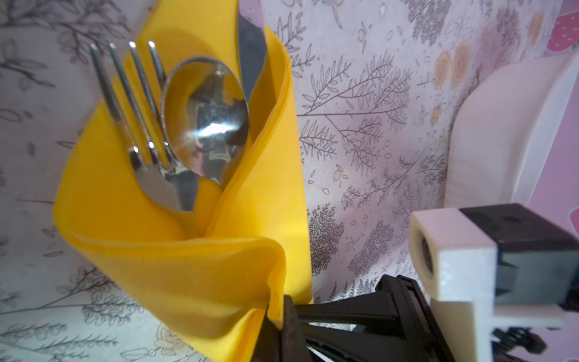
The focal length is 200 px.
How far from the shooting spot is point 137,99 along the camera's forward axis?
0.073 m

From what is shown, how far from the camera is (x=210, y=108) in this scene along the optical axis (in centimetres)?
8.5

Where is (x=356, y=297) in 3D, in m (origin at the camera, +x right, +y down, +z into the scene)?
(0.053, 0.071, 0.143)

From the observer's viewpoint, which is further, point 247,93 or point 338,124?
point 338,124

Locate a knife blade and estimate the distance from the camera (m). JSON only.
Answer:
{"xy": [252, 53], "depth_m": 0.091}

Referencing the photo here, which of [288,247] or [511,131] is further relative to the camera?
[511,131]

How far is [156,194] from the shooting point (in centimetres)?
8.3

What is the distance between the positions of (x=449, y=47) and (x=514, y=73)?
0.099m

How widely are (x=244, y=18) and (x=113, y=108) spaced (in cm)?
6.2

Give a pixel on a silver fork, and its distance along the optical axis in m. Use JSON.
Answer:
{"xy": [131, 103], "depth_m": 0.072}

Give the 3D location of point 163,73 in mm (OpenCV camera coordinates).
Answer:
(-43, -40, 74)

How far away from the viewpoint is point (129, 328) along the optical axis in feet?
0.316

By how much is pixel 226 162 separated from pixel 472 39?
0.928 feet

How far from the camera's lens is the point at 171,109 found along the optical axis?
0.077 m

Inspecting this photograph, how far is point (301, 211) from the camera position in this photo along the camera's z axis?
0.122 meters

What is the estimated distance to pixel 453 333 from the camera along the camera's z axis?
10.8cm

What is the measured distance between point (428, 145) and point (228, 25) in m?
0.229

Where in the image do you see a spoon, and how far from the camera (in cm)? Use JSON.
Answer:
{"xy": [207, 122], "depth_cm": 8.5}

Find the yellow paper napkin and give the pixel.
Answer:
(175, 266)

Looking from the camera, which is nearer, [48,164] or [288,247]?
[48,164]

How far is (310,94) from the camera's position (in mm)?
117
